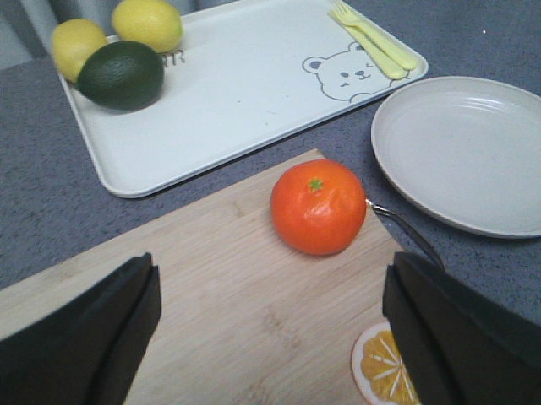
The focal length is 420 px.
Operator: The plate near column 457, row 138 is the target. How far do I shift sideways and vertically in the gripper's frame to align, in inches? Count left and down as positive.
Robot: -7.3, 1.1
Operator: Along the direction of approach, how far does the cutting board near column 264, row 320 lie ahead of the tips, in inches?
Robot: 5.3
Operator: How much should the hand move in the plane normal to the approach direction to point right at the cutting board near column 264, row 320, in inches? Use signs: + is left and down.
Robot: 0.1, 4.4
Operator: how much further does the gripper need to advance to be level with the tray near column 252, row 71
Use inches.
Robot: 15.5
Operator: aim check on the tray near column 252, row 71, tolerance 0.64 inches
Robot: no
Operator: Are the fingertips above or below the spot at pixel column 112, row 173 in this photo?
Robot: below
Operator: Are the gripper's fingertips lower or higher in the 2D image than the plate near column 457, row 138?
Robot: lower
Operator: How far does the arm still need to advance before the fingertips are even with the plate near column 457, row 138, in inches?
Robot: 11.7
